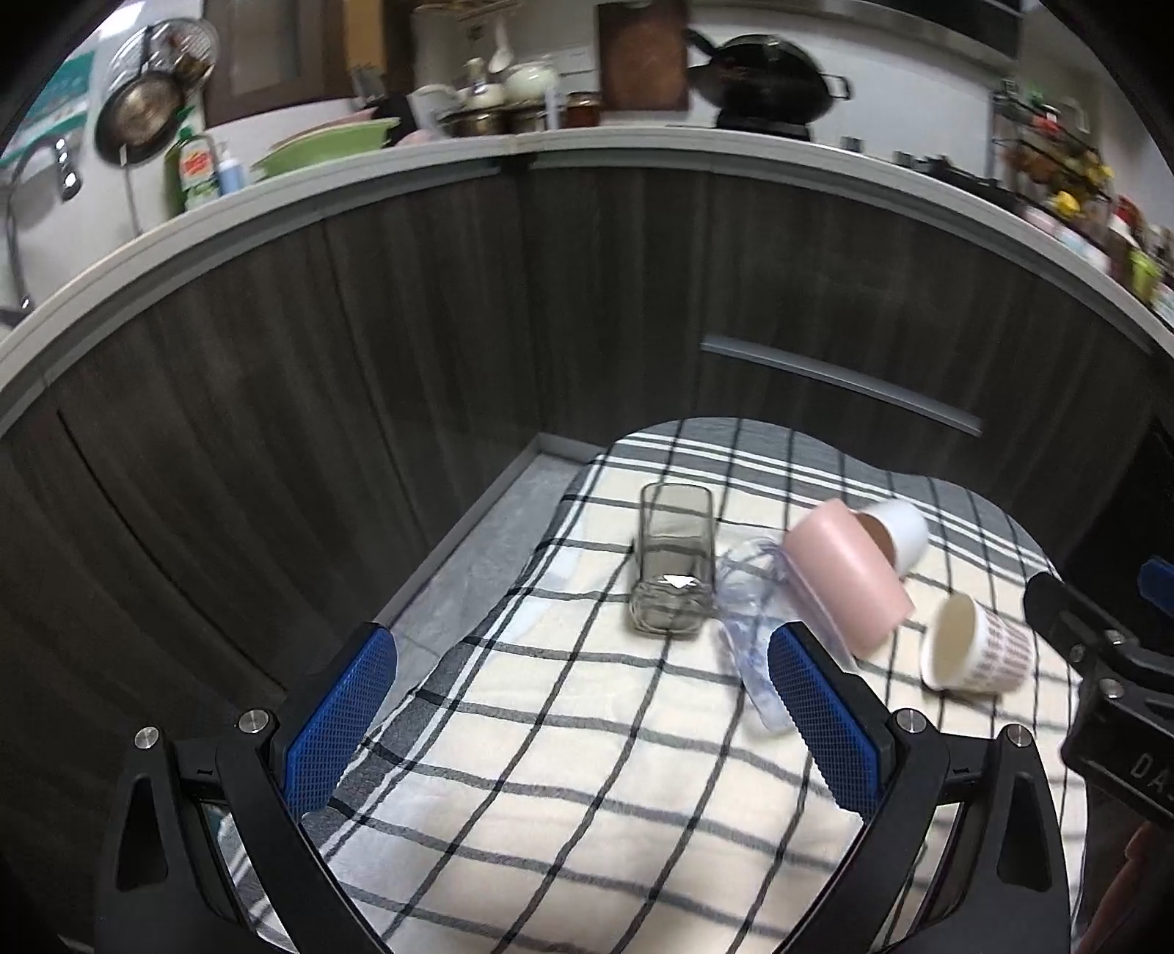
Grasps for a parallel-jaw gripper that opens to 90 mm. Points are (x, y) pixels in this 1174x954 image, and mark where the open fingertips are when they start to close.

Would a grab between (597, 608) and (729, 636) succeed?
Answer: No

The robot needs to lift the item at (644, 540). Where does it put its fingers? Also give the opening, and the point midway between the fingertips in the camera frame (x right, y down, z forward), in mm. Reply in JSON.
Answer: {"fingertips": [[622, 544], [722, 553]], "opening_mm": 75, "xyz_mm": [66, 38, 326]}

